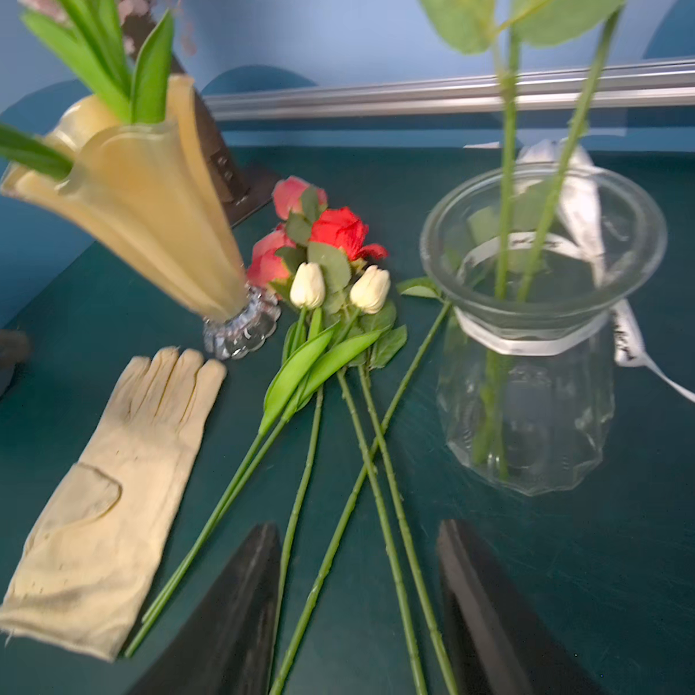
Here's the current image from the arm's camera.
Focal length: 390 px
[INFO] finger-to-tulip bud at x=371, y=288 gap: 312 mm
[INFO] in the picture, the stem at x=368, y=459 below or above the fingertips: Above
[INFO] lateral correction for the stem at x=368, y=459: Right
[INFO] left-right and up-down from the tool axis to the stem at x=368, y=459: 13 mm right / 140 mm down
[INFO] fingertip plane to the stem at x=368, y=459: 177 mm
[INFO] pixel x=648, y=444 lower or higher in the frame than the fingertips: Higher
